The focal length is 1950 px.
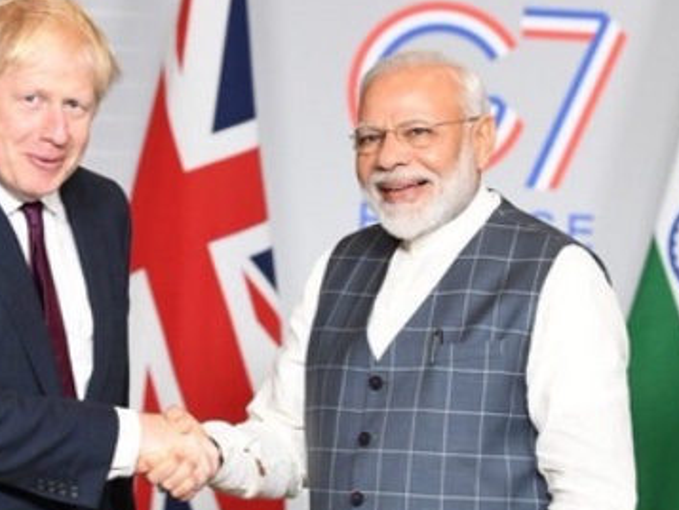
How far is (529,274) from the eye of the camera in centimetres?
279

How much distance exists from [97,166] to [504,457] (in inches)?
133

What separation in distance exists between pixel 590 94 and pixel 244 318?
4.07ft

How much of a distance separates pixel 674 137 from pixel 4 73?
3.53 meters

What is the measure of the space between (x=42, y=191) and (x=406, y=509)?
676 mm

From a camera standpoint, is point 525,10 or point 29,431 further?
point 525,10

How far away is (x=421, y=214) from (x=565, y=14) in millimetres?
3162

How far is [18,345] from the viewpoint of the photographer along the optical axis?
2684mm

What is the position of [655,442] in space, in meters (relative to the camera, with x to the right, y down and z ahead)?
(0.89, 0.53, 5.58)

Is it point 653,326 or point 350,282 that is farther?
point 653,326

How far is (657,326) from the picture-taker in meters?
5.61

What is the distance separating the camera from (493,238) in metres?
2.87

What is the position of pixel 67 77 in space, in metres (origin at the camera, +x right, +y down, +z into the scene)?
(-0.37, -0.25, 2.68)

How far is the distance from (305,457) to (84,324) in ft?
1.67

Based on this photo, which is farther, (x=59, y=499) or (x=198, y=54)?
(x=198, y=54)

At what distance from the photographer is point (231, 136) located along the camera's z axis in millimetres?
5665

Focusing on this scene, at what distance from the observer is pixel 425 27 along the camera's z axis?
19.5ft

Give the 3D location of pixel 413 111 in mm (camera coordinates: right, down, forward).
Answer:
(109, -211, 2885)

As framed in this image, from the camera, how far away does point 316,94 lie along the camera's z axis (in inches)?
235

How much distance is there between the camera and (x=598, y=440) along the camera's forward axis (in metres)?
2.69

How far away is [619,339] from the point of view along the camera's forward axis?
2782 millimetres
